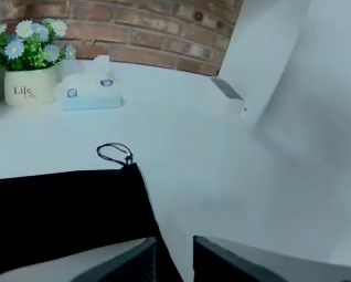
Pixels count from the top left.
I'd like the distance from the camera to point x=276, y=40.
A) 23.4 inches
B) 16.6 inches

B

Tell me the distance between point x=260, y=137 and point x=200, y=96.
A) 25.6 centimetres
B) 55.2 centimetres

A

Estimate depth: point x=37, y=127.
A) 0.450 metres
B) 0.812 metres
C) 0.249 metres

C

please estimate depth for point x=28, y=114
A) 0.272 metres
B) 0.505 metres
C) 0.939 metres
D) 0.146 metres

A

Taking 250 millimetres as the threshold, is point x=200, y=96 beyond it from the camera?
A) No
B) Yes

B

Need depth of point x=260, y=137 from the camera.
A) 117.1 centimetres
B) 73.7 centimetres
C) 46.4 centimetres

C

